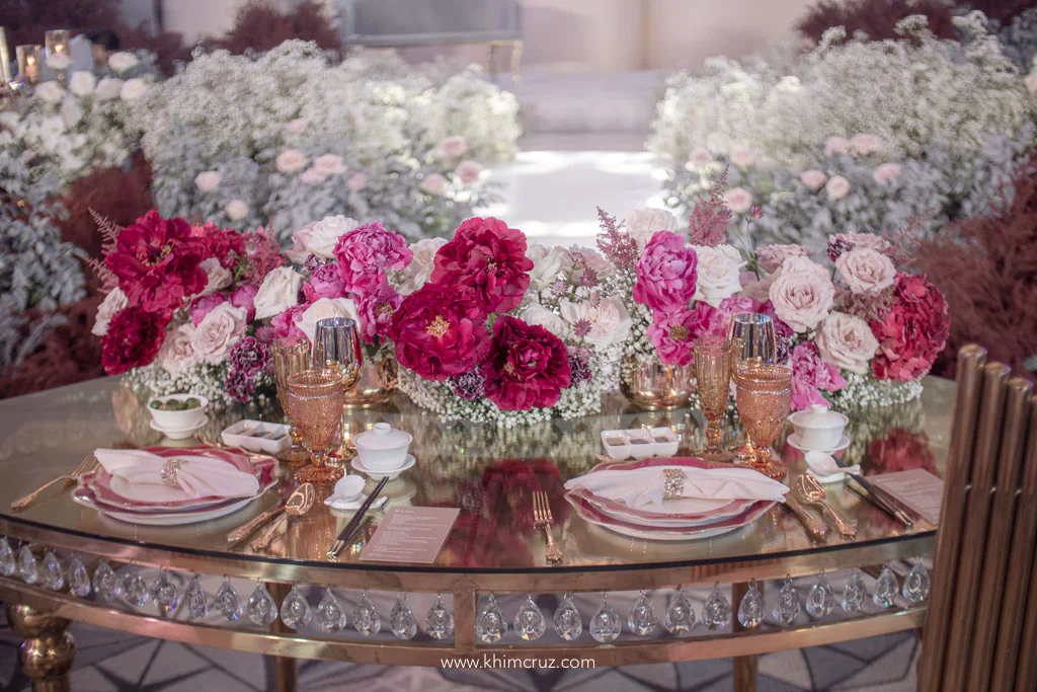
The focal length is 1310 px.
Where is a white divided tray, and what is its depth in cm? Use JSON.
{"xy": [640, 442], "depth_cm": 198.0}
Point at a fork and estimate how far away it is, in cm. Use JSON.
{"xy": [58, 480], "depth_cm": 188.7}
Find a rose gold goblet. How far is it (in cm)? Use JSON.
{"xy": [283, 371], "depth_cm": 194.6}
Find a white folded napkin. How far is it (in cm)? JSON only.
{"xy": [694, 484], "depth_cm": 177.3}
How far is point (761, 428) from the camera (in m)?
1.868
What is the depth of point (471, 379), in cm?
204.4
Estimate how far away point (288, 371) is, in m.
1.946
